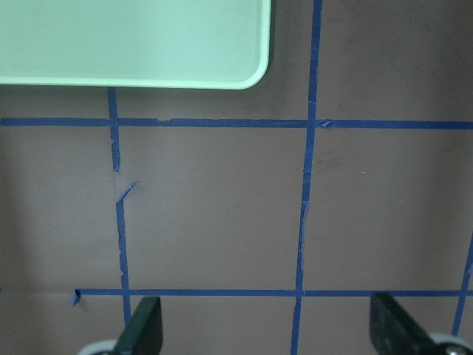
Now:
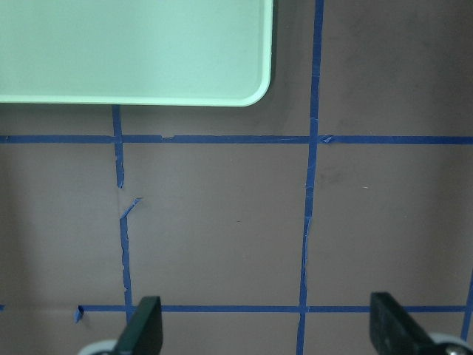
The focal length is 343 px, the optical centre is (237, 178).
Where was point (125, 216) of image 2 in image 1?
[121, 200]
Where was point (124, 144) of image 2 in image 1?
[120, 127]
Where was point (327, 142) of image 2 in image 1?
[325, 126]
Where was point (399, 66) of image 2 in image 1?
[399, 50]
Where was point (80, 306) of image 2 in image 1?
[77, 290]
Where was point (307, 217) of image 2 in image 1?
[304, 202]
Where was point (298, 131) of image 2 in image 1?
[296, 115]
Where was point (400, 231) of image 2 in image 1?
[397, 216]
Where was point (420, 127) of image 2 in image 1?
[419, 112]
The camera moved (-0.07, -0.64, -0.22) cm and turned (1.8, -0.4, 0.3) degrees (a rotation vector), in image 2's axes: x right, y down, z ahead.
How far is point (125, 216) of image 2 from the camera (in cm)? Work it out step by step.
In image 1: (121, 200)
Lens distortion: small
With the camera's turn undone = (121, 200) rotated by (-1.8, 0.4, -0.3) degrees = (124, 211)
Parallax in y = 211 − 216 = -5 px, too small to triangulate
Depth ≈ 44.9 cm
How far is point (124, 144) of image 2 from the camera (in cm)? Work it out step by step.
In image 1: (120, 127)
Lens distortion: small
With the camera's turn undone = (120, 127) rotated by (-1.8, 0.4, -0.3) degrees = (123, 139)
Parallax in y = 139 − 144 = -5 px, too small to triangulate
Depth ≈ 42.7 cm
